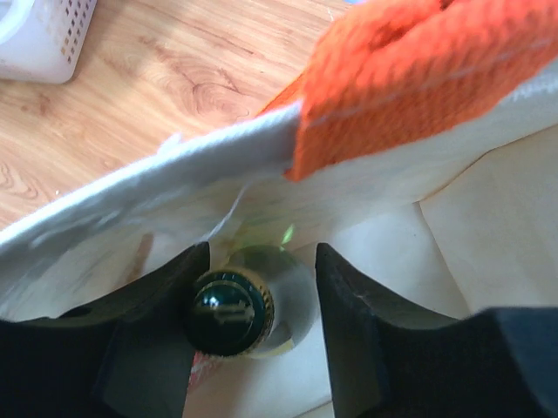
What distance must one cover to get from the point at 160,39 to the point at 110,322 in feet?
1.17

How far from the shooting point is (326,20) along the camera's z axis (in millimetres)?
339

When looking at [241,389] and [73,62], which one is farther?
[73,62]

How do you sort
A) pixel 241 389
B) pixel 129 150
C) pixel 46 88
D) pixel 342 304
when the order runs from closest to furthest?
pixel 342 304 → pixel 241 389 → pixel 129 150 → pixel 46 88

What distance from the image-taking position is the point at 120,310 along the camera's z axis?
7.6cm

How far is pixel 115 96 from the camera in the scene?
337mm

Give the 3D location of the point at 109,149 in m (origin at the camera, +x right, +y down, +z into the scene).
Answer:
(-0.161, -0.055, 0.324)

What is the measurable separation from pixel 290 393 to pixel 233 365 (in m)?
0.05

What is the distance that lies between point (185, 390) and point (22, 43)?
294 mm

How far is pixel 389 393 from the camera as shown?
64 millimetres

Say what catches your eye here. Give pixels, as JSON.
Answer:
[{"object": "dark green glass bottle", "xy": [228, 312]}]

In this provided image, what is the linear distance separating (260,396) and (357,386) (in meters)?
0.21

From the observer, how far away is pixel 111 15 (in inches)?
14.23

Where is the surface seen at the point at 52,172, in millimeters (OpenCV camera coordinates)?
(-215, -33, 323)

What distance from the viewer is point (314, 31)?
0.34m

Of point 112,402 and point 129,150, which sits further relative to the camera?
point 129,150

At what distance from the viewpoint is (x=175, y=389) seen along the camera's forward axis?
0.10 metres

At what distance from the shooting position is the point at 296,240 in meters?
0.27
